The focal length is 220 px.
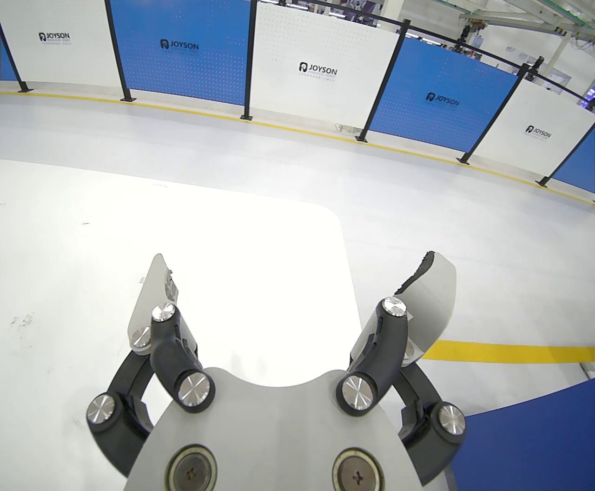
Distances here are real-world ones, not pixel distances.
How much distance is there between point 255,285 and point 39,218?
37.0 centimetres

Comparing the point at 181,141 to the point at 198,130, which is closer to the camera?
the point at 181,141

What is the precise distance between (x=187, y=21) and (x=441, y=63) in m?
2.602

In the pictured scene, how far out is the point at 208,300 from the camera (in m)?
0.293

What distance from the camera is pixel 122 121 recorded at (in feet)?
6.624

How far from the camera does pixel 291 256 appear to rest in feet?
1.188

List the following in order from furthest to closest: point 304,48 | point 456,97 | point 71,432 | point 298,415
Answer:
point 456,97
point 304,48
point 71,432
point 298,415

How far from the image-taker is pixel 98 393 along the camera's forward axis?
20.8cm

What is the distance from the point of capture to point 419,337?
0.083 metres

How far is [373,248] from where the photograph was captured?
1439mm

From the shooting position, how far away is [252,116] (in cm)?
255.5

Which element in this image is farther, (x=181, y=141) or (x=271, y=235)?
(x=181, y=141)

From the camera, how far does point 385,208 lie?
70.52 inches

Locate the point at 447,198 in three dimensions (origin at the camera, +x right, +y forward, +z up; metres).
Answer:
(1.572, 2.103, 0.397)

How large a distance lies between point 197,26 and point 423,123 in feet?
8.700

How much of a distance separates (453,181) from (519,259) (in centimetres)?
111.7

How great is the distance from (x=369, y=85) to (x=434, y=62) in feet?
2.324

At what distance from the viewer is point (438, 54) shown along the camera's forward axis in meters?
2.105

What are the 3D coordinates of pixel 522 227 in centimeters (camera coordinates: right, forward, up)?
(235.6, 203.2, 12.4)

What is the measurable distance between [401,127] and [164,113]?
106.19 inches

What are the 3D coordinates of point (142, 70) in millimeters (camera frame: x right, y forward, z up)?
(-1544, 2287, 1817)

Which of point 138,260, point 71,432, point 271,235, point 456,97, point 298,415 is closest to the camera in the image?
point 298,415

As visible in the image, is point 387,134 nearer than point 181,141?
No
